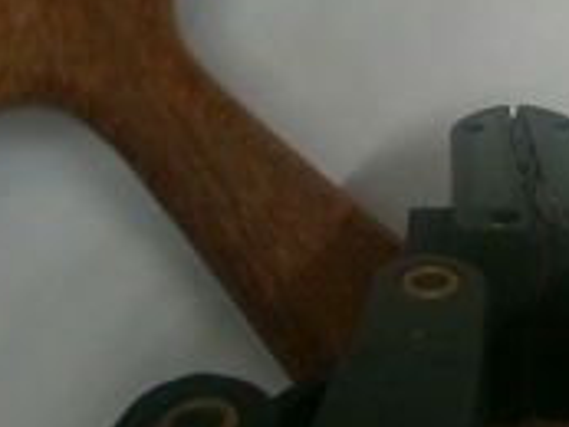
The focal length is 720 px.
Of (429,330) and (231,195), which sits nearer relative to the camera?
(429,330)

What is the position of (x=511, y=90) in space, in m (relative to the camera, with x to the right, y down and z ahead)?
(0.038, -0.020, 0.114)

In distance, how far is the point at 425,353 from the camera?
0.200 ft

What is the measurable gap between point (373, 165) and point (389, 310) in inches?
2.08

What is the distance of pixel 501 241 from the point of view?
0.07 m

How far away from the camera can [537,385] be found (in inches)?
3.08

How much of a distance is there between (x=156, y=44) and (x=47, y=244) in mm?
43

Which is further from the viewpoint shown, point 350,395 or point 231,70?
point 231,70

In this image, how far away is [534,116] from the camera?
0.09 metres

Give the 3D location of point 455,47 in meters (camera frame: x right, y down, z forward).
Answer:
(0.028, -0.028, 0.116)

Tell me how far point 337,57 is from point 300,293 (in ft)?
0.15

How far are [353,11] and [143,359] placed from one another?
0.07 m

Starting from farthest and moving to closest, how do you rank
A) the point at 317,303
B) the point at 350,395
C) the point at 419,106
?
the point at 419,106 > the point at 317,303 > the point at 350,395

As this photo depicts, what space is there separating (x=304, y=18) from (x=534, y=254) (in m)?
0.06

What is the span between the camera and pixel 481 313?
6.5cm

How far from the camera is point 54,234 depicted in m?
0.12

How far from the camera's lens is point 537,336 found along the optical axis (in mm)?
77

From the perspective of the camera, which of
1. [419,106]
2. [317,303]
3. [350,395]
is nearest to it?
[350,395]

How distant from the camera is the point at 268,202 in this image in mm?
91

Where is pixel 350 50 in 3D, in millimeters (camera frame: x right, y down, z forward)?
(11, -27, 118)

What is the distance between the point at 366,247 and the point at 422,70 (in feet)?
0.13

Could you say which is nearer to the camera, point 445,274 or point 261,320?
point 445,274

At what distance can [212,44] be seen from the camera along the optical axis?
0.399 ft
